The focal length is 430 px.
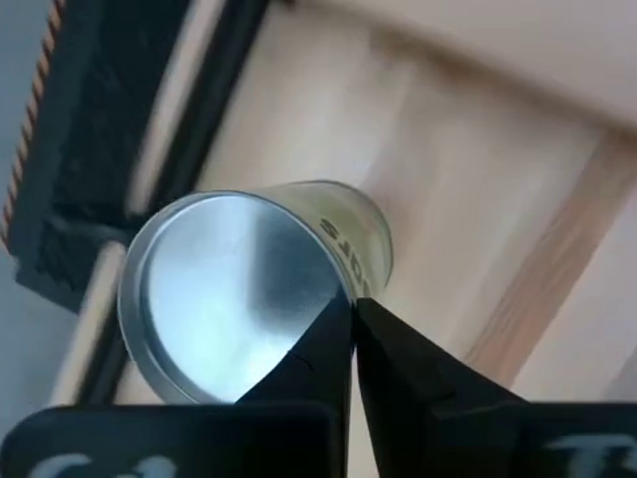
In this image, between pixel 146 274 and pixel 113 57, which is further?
pixel 113 57

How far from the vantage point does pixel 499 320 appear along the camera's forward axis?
0.801 feet

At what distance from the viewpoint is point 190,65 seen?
25.4 cm

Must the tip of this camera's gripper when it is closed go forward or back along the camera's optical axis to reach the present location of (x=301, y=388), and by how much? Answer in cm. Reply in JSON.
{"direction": "back", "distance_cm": 4.7}

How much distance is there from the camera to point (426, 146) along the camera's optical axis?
24.2 centimetres

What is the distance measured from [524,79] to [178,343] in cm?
18.9

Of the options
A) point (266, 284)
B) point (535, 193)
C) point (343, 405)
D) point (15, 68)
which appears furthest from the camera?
point (15, 68)

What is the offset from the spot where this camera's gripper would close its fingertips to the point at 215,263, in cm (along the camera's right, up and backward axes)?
(-3.5, 1.4, -0.2)

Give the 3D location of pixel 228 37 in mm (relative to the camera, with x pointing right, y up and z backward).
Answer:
(-52, 117, -249)

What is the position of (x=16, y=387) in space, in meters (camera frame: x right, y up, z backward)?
(-0.931, -0.456, -1.293)

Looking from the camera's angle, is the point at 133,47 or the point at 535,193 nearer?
the point at 535,193

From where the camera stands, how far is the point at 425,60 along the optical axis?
24.0 cm

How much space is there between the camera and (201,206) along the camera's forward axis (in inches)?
4.35

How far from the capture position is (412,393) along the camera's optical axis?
2.53 inches

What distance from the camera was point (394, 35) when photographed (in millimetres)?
240

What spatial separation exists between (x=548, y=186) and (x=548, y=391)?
11.5 cm

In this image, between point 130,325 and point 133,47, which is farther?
point 133,47

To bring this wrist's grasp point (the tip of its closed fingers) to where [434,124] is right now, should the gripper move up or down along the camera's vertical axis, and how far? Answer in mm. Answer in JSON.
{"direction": "up", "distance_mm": 84}

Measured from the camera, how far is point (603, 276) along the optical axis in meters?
0.231

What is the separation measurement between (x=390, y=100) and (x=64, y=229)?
0.221 meters

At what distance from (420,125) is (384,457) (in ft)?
0.646

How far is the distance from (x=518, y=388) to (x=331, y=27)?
234 millimetres

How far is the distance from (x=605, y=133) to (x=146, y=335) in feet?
0.787

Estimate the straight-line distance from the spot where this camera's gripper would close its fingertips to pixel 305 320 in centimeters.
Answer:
1.2

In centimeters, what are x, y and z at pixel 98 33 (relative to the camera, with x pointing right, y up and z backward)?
(-13.6, 12.7, -26.4)

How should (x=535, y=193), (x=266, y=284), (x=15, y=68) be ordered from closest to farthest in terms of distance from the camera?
1. (x=266, y=284)
2. (x=535, y=193)
3. (x=15, y=68)

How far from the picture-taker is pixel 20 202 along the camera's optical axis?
0.289m
